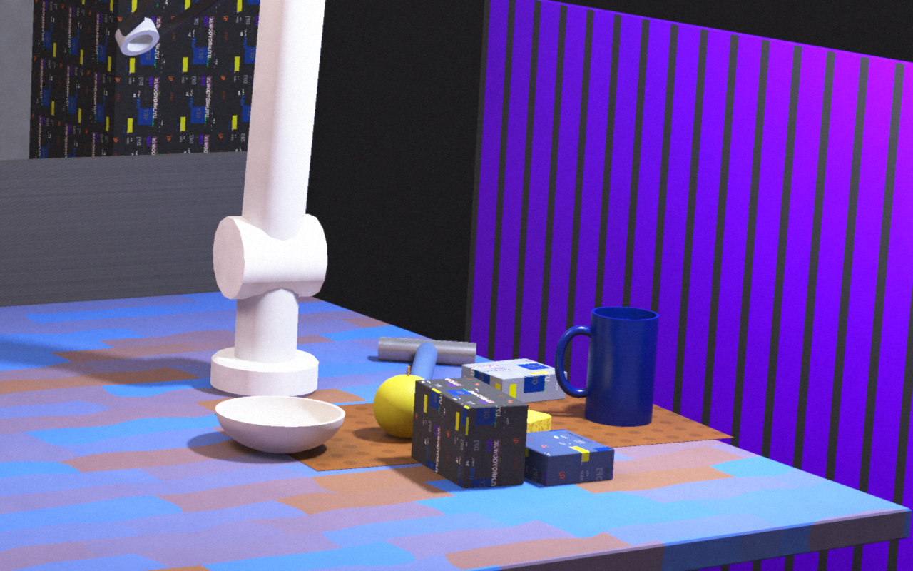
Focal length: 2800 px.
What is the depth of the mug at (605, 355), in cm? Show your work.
True size ~ 12.8 cm
Opposite edges: (600, 423), (609, 307)
Size in pixels = sqrt((609 - 600)**2 + (423 - 307)**2) = 116 px
Distance from the camera = focal length * true size / size in pixels = 2800 * 12.8 / 116 = 309.0 cm
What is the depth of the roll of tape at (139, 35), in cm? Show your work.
True size ~ 4.7 cm
Opposite edges: (119, 45), (156, 29)
Size in pixels = sqrt((156 - 119)**2 + (45 - 29)**2) = 40 px
Distance from the camera = focal length * true size / size in pixels = 2800 * 4.7 / 40 = 329.0 cm
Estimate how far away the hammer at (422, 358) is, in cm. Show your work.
True size ~ 10.9 cm
Opposite edges: (378, 356), (474, 362)
Size in pixels = sqrt((474 - 378)**2 + (362 - 356)**2) = 96 px
Distance from the camera = focal length * true size / size in pixels = 2800 * 10.9 / 96 = 317.9 cm
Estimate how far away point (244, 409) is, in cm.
279.7
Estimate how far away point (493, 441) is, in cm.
264.4
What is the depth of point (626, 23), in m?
3.456
